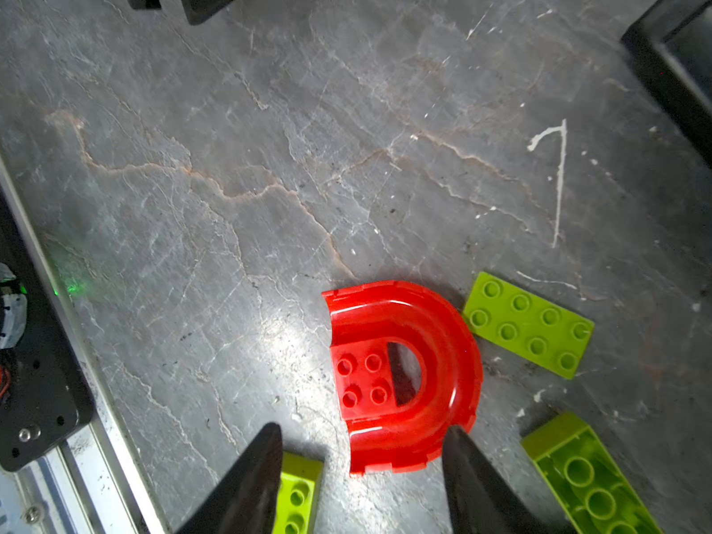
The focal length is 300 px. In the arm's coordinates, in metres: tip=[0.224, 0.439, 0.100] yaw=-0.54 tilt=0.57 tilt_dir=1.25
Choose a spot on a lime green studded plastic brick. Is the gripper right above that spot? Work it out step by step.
Lime green studded plastic brick: pixel (593, 492)
Spot straight below the gripper: (377, 378)
Error right in the picture: about 0.104 m
Error up in the picture: about -0.046 m
Picture right, in the arm's axes = (cos(yaw), sin(yaw)) = (cos(-0.54), sin(-0.54)) = (0.858, -0.514)
Picture up, in the arm's axes = (-sin(yaw), cos(yaw)) = (0.514, 0.858)
Move = error right * picture right + error up * picture up = 0.104 * (0.858, -0.514) + (-0.046) * (0.514, 0.858) = (0.066, -0.093) m
New position = tip + move = (0.224, 0.439) + (0.066, -0.093) = (0.290, 0.346) m
Distance to move = sqrt(0.066^2 + (-0.093)^2) = 0.114 m
Lined up (within 0.02 m)? 0.114 >= 0.02, so no
